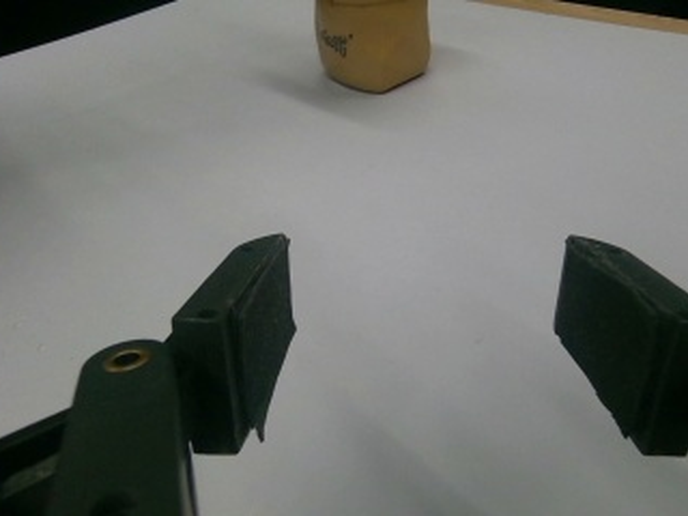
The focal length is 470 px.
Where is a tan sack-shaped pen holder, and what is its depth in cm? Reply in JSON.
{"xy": [370, 31], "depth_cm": 29.4}
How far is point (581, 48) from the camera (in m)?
0.347
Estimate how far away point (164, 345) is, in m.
0.071
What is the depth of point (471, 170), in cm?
24.7
